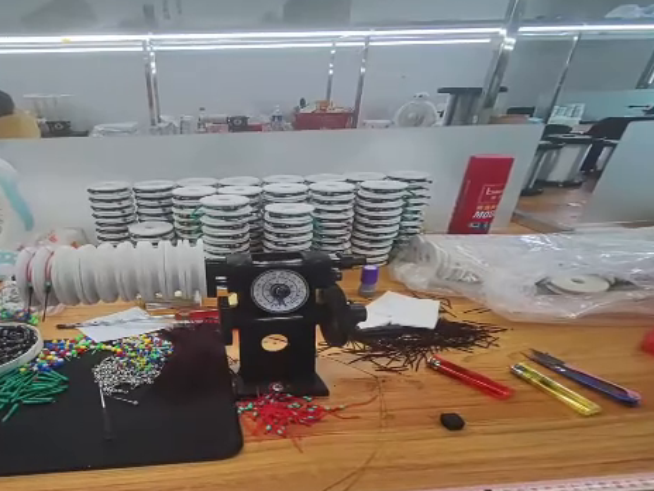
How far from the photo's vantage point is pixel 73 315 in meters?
0.52

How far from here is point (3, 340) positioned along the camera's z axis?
42.7cm

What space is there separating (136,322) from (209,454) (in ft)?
0.86

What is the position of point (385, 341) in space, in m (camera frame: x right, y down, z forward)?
(0.064, 0.146, 0.524)

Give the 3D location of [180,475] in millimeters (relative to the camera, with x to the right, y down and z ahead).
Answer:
(-107, 228, 296)

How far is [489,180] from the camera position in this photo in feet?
2.75

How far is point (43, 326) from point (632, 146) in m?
1.15

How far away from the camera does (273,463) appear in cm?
32.1

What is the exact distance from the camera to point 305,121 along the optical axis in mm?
3171

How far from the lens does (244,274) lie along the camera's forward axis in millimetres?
377

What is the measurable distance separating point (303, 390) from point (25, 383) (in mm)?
271

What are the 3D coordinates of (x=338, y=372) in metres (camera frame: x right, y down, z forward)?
(0.011, 0.172, 0.451)

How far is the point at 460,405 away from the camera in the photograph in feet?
1.38

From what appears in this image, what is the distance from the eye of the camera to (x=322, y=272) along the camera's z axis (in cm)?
39.8

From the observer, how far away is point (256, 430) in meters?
0.35
